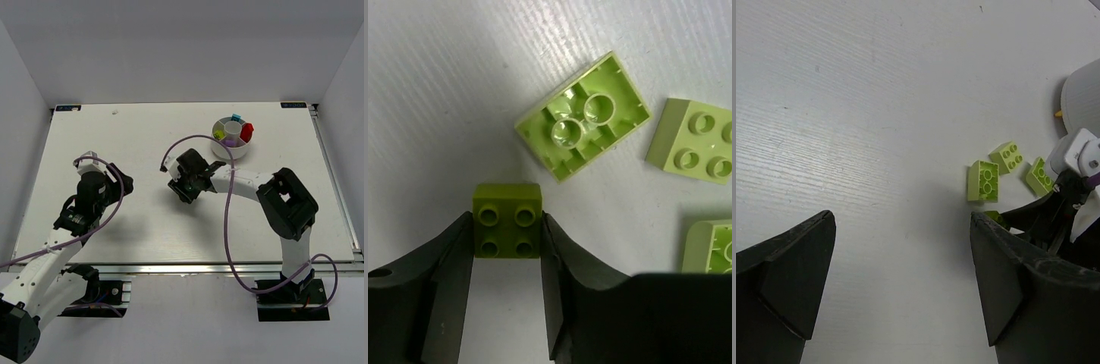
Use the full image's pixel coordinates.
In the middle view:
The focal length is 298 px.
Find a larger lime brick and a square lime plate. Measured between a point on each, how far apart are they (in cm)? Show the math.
Larger lime brick: pixel (582, 116), depth ≈ 12.2 cm
Square lime plate: pixel (702, 139), depth ≈ 12.7 cm
Offset in the image plane ≈ 5.4 cm
Depth offset = 12.7 - 12.2 = 0.5 cm
Distance = √(offset in the image plane² + depth offset²) = √(5.4² + 0.5²) = 5.4 cm
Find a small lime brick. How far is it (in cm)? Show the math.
Pixel: (507, 212)
Edges: (507, 183), (507, 258)
Span in the image = 258 - 183 = 75 px
Physical span ≈ 3.6 cm
Depth = focal length × physical span / span in the image = 298 × 3.6 / 75 = 14.3 cm
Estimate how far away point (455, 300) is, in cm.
10.0
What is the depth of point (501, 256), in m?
0.140
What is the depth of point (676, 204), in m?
0.157
